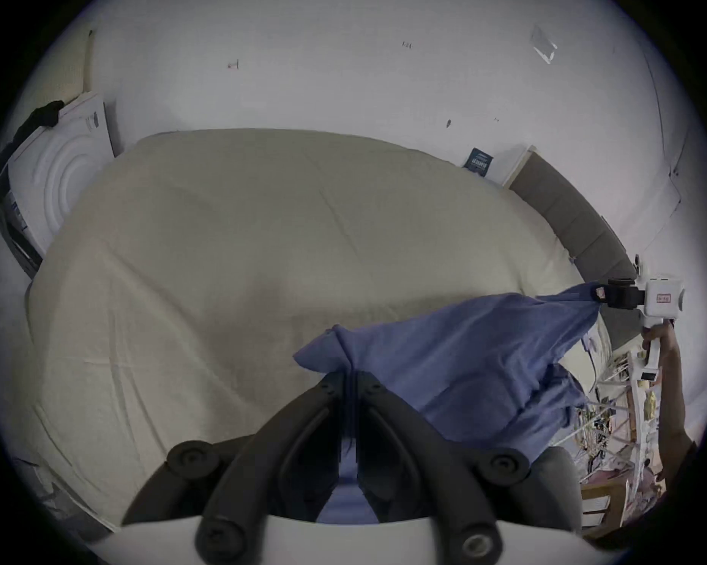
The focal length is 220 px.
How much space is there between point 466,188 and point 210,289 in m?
0.884

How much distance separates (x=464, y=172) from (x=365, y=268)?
0.917m

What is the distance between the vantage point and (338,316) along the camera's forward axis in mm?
282

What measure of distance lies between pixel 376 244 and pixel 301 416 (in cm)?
33.7

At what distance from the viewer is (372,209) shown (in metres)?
0.444

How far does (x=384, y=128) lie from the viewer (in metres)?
0.794

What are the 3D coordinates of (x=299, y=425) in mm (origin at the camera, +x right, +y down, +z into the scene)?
(-19, 51, 63)

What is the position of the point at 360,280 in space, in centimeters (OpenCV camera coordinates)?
(1.1, -0.3, 32.4)

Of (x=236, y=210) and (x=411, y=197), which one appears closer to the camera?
(x=236, y=210)

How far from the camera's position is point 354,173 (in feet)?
1.733

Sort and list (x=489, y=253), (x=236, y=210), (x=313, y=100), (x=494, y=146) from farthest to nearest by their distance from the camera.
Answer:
1. (x=494, y=146)
2. (x=313, y=100)
3. (x=489, y=253)
4. (x=236, y=210)

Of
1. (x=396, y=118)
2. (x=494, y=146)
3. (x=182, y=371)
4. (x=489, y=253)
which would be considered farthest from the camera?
(x=494, y=146)

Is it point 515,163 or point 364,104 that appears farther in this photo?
point 515,163

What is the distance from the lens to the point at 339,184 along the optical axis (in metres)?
0.472

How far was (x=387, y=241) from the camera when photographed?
39.3 centimetres

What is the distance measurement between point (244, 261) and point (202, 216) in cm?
14.4

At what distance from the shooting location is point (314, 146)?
1.966ft

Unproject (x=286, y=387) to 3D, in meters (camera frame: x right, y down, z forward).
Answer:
(-0.076, 0.118, 0.216)

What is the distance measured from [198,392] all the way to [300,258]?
23.2 centimetres

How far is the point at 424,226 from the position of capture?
0.459m

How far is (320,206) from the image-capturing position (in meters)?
0.404

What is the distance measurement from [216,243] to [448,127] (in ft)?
3.616

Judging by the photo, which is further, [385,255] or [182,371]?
[385,255]
